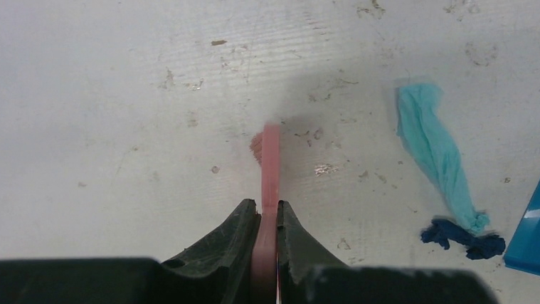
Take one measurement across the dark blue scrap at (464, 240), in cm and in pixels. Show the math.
Actual span ≈ 7.2 cm
Endpoints: (425, 229), (502, 252)
Apparent span = √((502 - 425)² + (252 - 229)²) = 80 px
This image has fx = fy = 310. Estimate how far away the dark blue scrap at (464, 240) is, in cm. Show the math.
Depth = focal length · actual span / apparent span = 310 · 7.2 / 80 = 27.9 cm
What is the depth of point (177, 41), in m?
0.255
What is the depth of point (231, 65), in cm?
25.7
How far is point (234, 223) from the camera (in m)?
0.110
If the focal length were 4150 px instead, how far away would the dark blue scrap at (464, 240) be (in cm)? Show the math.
Depth = focal length · actual span / apparent span = 4150 · 7.2 / 80 = 373.5 cm
